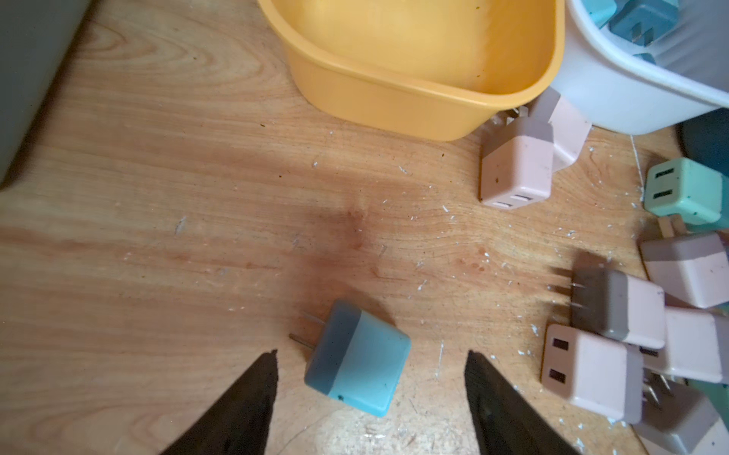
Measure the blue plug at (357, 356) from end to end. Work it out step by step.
Actual span ≈ 4.4 cm
Endpoints: (318, 341), (400, 374)
Span in the image = √((400 − 318)² + (374 − 341)²) = 88 px
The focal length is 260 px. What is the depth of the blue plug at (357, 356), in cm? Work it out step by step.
Depth = focal length × actual span ÷ span in the image = 260 × 4.4 ÷ 88 = 13.0 cm
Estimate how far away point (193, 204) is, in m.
0.154
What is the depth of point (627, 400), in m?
0.148
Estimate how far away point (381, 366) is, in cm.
12.6
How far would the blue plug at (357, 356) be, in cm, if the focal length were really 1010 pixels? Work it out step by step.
Depth = focal length × actual span ÷ span in the image = 1010 × 4.4 ÷ 88 = 50.5 cm
